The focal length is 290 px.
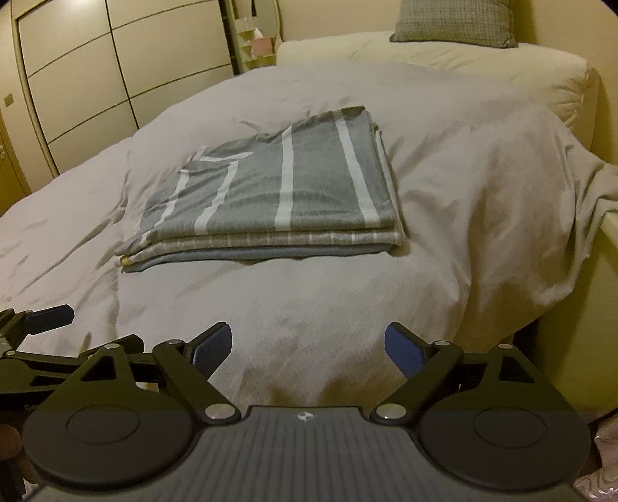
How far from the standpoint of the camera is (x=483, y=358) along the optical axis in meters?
0.077

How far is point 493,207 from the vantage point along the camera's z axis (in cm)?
26.4

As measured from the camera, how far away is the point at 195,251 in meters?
0.264

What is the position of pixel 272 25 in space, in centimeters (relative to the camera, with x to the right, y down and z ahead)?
(-24.2, -147.3, 129.9)

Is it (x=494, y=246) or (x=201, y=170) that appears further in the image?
(x=201, y=170)

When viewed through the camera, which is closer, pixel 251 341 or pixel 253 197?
pixel 251 341

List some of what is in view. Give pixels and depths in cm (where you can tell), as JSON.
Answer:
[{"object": "wardrobe doors", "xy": [96, 77]}, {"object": "duvet", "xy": [483, 185], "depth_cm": 26.2}]

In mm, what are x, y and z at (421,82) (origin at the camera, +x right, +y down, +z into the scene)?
(240, -399, 502)

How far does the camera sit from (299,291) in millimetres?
217

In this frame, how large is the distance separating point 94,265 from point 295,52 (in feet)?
4.393

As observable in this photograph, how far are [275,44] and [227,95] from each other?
1.093 m

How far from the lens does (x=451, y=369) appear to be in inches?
2.87

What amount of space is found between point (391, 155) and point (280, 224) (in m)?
0.173

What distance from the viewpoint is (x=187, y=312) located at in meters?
0.219

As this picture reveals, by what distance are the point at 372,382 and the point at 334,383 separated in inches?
1.20

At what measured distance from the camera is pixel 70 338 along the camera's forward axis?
0.213m

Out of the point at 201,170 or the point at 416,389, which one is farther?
the point at 201,170

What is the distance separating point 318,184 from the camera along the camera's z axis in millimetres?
290
